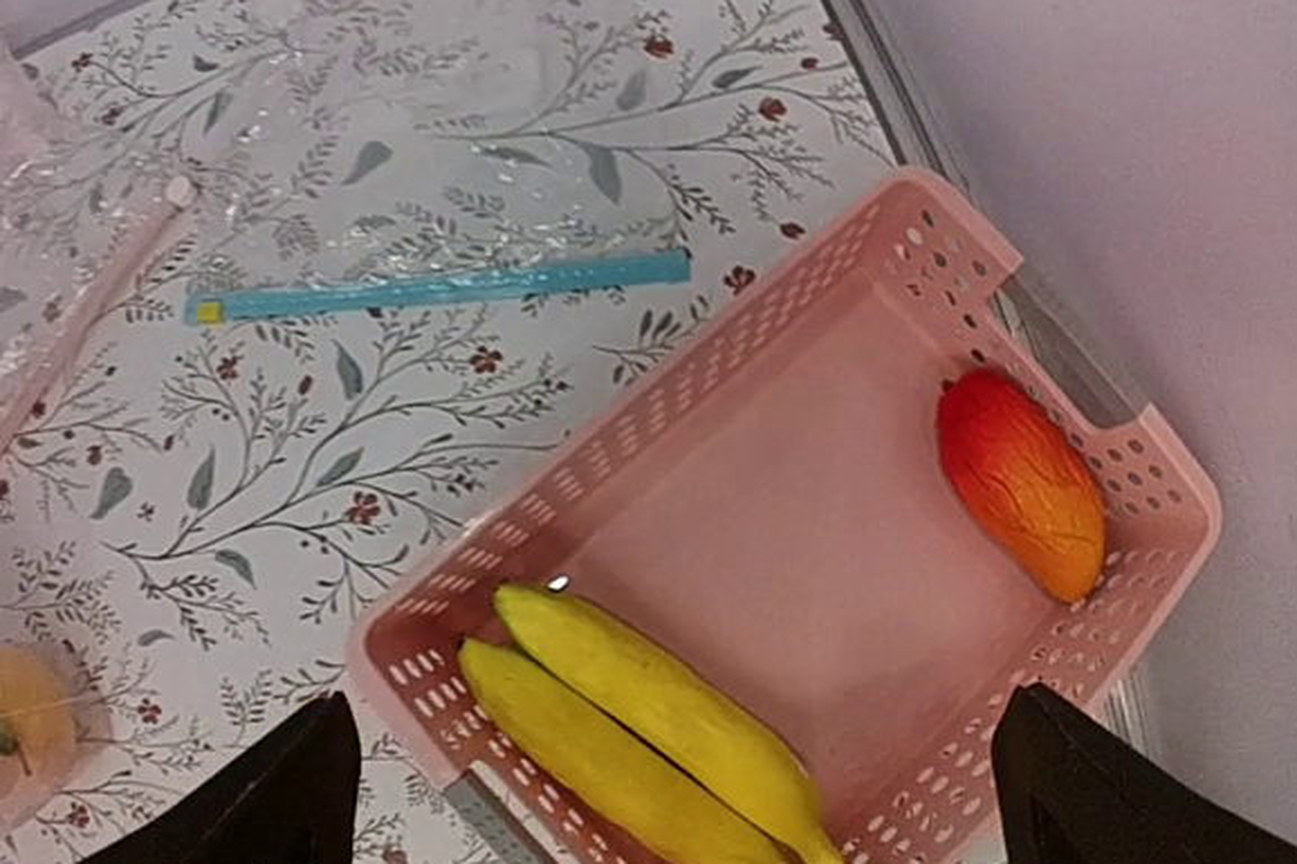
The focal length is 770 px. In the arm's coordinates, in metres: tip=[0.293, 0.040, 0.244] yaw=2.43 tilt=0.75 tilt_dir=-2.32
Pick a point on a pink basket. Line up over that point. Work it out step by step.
Pink basket: pixel (934, 234)
Where the gripper would land: (656, 645)
Error right in the image ≈ 0.119 m
Error up in the image ≈ 0.161 m
Image right, in the arm's axes = (cos(yaw), sin(yaw)) = (cos(2.43), sin(2.43)) = (-0.757, 0.653)
Image up, in the arm's axes = (-sin(yaw), cos(yaw)) = (-0.653, -0.757)
Move = error right × image right + error up × image up = 0.119 × (-0.757, 0.653) + 0.161 × (-0.653, -0.757) = (-0.195, -0.044) m
New position = tip + move = (0.293, 0.040) + (-0.195, -0.044) = (0.098, -0.004) m
Length of the move = √((-0.195)² + (-0.044)²) = 0.200 m
Lined up to begin with (within 0.02 m)? 0.200 ≥ 0.02, so no
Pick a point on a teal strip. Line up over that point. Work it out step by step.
Teal strip: pixel (440, 288)
Where the gripper would land: (656, 645)
Error right in the image ≈ -0.102 m
Error up in the image ≈ 0.164 m
Image right, in the arm's axes = (cos(yaw), sin(yaw)) = (cos(2.43), sin(2.43)) = (-0.757, 0.653)
Image up, in the arm's axes = (-sin(yaw), cos(yaw)) = (-0.653, -0.757)
Move = error right × image right + error up × image up = -0.102 × (-0.757, 0.653) + 0.164 × (-0.653, -0.757) = (-0.030, -0.191) m
New position = tip + move = (0.293, 0.040) + (-0.030, -0.191) = (0.263, -0.151) m
Length of the move = √((-0.030)² + (-0.191)²) = 0.193 m
Lined up to begin with (within 0.02 m)? 0.193 ≥ 0.02, so no
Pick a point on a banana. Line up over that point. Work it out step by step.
Banana: pixel (645, 719)
Where the gripper would land: (656, 645)
Error right in the image ≈ -0.006 m
Error up in the image ≈ -0.029 m
Image right, in the arm's axes = (cos(yaw), sin(yaw)) = (cos(2.43), sin(2.43)) = (-0.757, 0.653)
Image up, in the arm's axes = (-sin(yaw), cos(yaw)) = (-0.653, -0.757)
Move = error right × image right + error up × image up = -0.006 × (-0.757, 0.653) + (-0.029) × (-0.653, -0.757) = (0.023, 0.018) m
New position = tip + move = (0.293, 0.040) + (0.023, 0.018) = (0.316, 0.058) m
Length of the move = √(0.023² + 0.018²) = 0.029 m
Lined up to begin with (within 0.02 m)? 0.029 ≥ 0.02, so no
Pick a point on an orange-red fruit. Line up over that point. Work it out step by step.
Orange-red fruit: pixel (1026, 479)
Where the gripper would land: (656, 645)
Error right in the image ≈ 0.155 m
Error up in the image ≈ 0.059 m
Image right, in the arm's axes = (cos(yaw), sin(yaw)) = (cos(2.43), sin(2.43)) = (-0.757, 0.653)
Image up, in the arm's axes = (-sin(yaw), cos(yaw)) = (-0.653, -0.757)
Move = error right × image right + error up × image up = 0.155 × (-0.757, 0.653) + 0.059 × (-0.653, -0.757) = (-0.156, 0.057) m
New position = tip + move = (0.293, 0.040) + (-0.156, 0.057) = (0.137, 0.097) m
Length of the move = √((-0.156)² + 0.057²) = 0.166 m
Lined up to begin with (within 0.02 m)? 0.166 ≥ 0.02, so no
